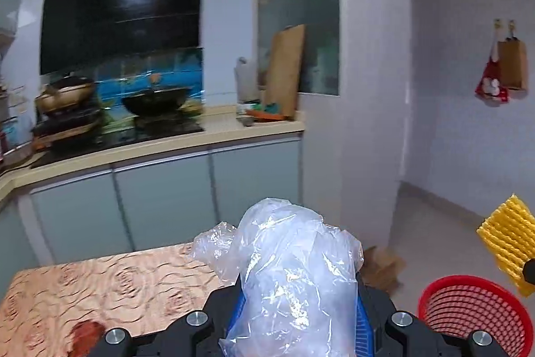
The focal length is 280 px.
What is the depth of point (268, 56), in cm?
127.9
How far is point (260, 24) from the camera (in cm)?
129.5
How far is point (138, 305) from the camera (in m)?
0.339
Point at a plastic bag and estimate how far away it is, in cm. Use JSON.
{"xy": [290, 336], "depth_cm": 8.3}
